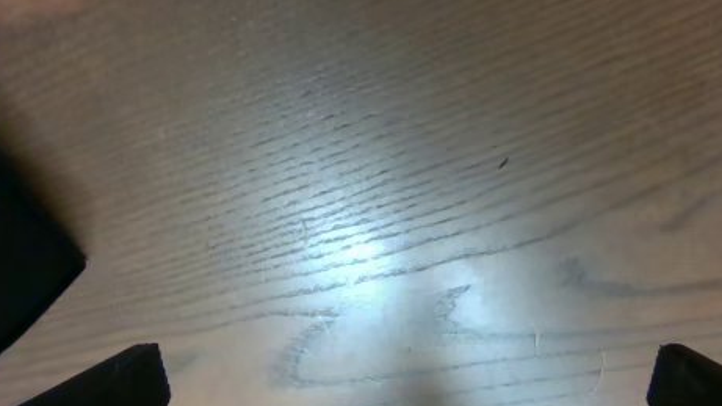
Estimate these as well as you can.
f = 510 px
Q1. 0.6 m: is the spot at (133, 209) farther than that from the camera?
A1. nope

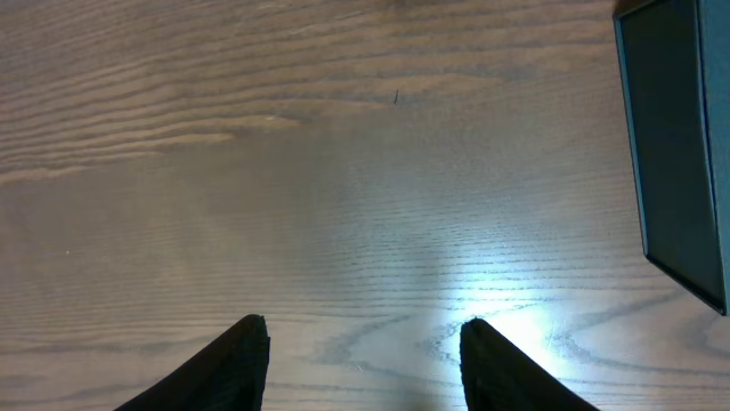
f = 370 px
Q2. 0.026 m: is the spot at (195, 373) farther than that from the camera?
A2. yep

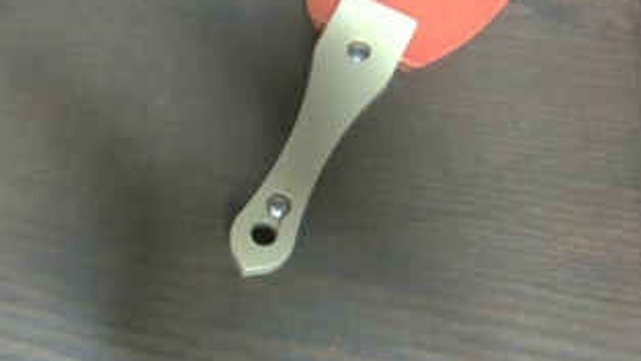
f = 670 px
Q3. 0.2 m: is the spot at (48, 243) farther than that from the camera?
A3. yep

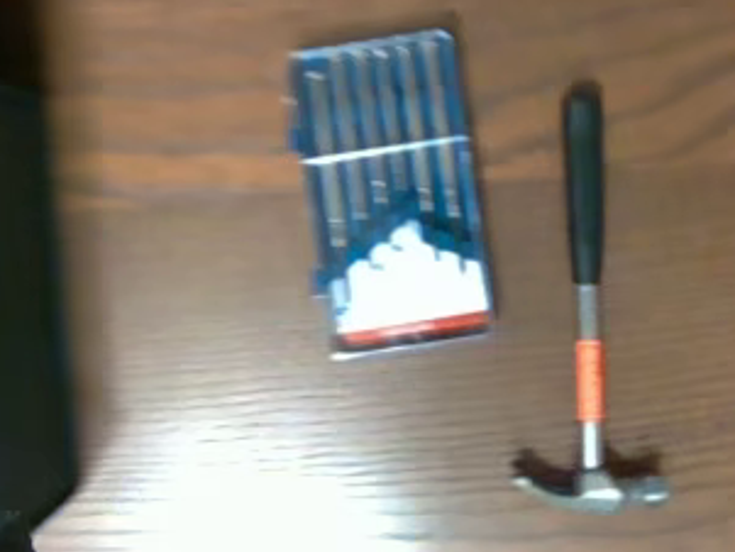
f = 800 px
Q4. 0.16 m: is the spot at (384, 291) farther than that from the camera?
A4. yep

